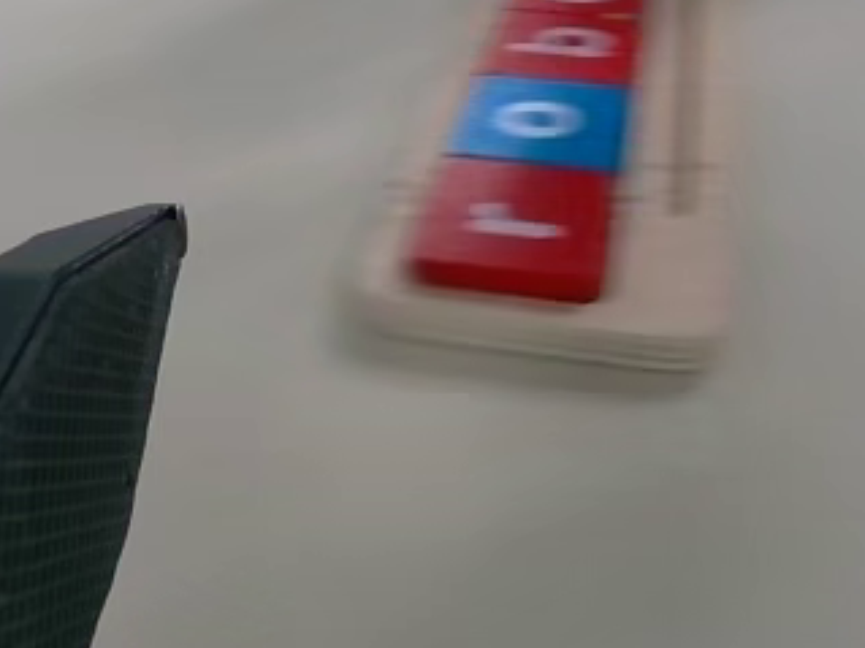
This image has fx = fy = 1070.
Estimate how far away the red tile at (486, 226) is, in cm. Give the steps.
Actual size ≈ 3.2 cm
Edges: (420, 218), (608, 241)
Size in pixels = √((608 − 420)² + (241 − 218)²) = 189 px
Depth = focal length × actual size / size in pixels = 1070 × 3.2 / 189 = 18.1 cm
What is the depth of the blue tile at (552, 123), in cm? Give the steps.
Actual size ≈ 3.2 cm
Edges: (459, 113), (624, 131)
Size in pixels = √((624 − 459)² + (131 − 113)²) = 166 px
Depth = focal length × actual size / size in pixels = 1070 × 3.2 / 166 = 20.6 cm
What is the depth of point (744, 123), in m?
0.226
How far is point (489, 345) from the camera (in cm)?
16.9
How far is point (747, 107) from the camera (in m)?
0.231
